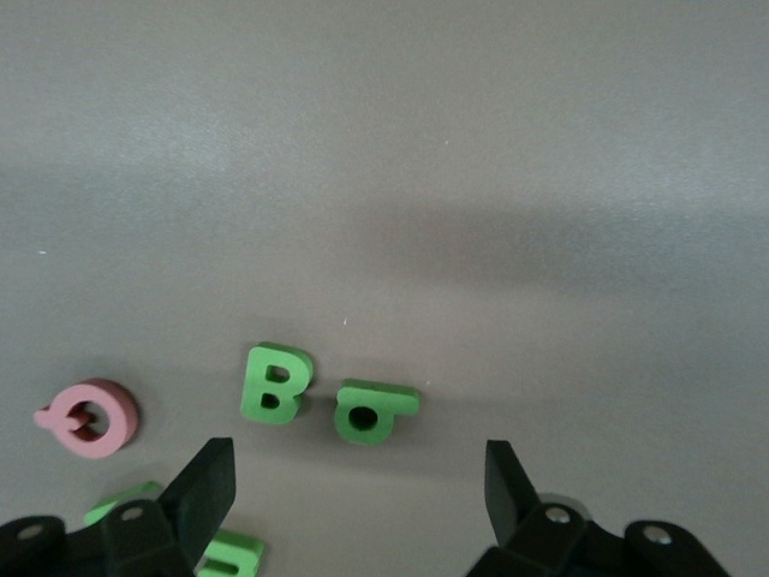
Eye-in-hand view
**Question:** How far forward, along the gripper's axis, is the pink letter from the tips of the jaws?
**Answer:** ~34mm

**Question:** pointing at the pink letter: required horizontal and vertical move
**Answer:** left by 118mm; up by 6mm

